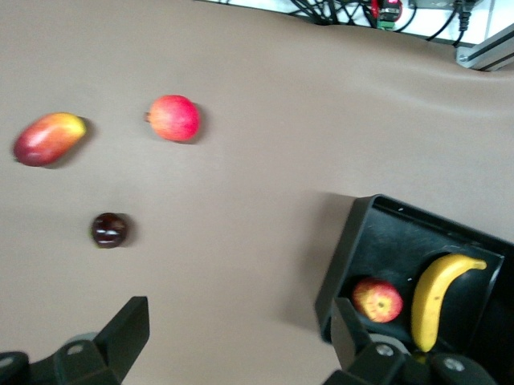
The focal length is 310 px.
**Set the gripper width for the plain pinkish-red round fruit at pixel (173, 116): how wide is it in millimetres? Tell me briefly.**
About 79 millimetres across.

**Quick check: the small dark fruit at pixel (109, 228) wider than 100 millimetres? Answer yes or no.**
no

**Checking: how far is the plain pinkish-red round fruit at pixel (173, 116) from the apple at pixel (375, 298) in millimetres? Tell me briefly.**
435 millimetres

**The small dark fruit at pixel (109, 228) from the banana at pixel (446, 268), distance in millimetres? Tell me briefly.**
Around 573 millimetres.

